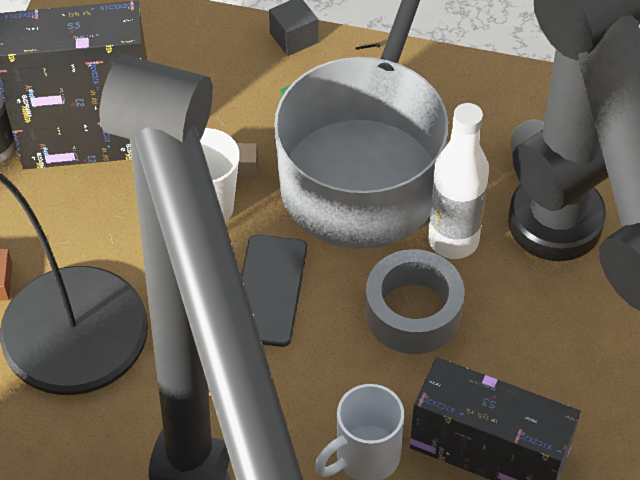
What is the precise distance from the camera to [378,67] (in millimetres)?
1837

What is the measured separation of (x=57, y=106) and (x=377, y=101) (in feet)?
1.270

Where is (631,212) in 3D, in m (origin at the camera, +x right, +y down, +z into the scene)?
(0.300, -0.026, 1.485)

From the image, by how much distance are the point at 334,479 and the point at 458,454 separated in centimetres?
13.5

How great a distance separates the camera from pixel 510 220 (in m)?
1.812

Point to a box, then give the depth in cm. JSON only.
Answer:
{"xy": [490, 425], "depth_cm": 157.0}

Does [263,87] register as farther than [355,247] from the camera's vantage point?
Yes

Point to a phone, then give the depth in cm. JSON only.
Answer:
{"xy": [274, 285], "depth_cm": 177.6}

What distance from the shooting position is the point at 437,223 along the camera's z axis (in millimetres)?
1765

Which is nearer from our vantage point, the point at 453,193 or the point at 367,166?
the point at 453,193

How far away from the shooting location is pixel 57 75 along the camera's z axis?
1.748m

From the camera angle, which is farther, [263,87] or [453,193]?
[263,87]

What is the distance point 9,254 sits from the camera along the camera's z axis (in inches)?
70.37

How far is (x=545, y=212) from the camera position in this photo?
1.768 meters

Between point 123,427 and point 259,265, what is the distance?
251 millimetres

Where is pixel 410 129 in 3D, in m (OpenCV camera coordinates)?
(0.111, -0.136, 1.896)

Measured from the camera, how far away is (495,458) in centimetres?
160.1

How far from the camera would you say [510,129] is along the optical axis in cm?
191.4

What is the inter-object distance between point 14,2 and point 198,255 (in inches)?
86.62
